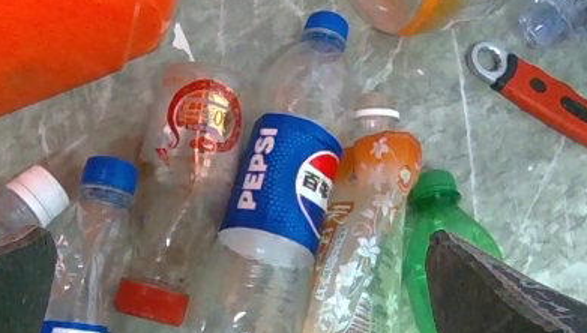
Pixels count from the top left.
1. Report the depth value at the orange bottle at (358, 267). Answer in centimeters. Tell me briefly.
Approximately 36.0 cm.
2. What's the z-distance of the green bottle from the camera (centimeters)? Tell me briefly.
Roughly 41.9 cm.
